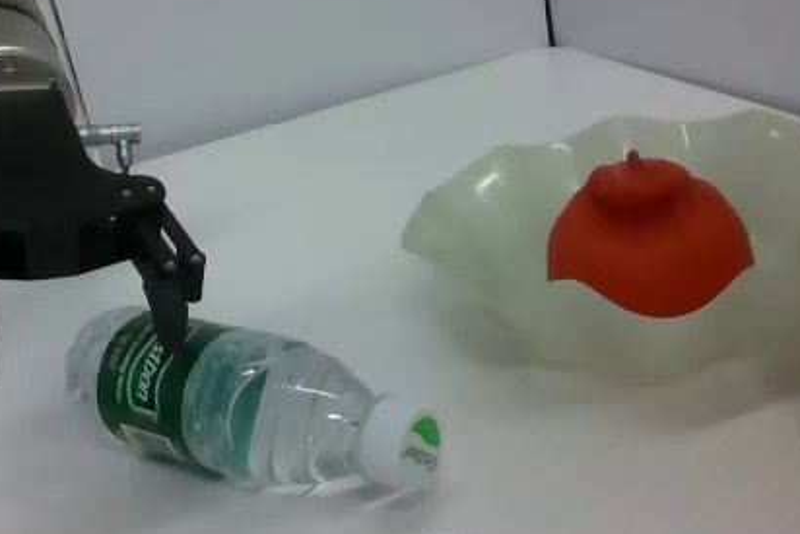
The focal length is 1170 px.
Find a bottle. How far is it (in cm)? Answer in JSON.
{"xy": [241, 412], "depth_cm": 46.1}
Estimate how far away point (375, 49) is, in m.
0.996
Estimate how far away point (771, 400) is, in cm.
46.9
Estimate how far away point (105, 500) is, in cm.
49.8
